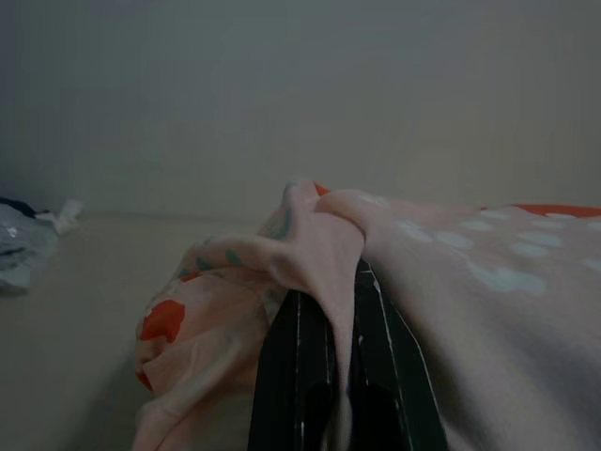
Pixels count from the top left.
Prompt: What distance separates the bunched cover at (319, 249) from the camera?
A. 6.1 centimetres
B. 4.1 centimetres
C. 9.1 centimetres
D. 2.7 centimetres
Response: C. 9.1 centimetres

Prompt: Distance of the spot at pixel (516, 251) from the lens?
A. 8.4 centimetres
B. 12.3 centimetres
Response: B. 12.3 centimetres

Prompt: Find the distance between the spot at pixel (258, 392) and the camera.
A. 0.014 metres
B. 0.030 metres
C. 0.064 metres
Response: C. 0.064 metres

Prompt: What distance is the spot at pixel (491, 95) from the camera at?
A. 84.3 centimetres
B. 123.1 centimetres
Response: A. 84.3 centimetres

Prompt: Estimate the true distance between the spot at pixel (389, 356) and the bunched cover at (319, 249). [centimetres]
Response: 3.2 centimetres

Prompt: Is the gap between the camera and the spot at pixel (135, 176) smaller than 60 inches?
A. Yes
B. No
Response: A. Yes

